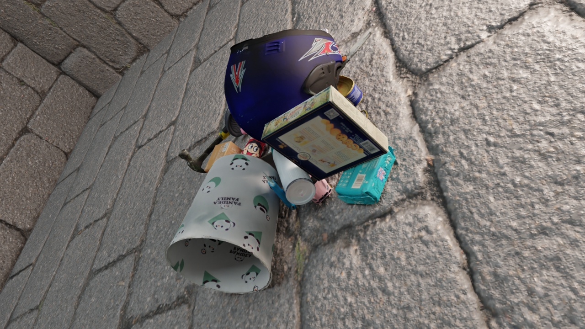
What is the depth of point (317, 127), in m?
0.809
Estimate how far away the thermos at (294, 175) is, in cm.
98.7
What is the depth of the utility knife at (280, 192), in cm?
92.0
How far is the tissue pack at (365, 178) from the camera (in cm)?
87.0
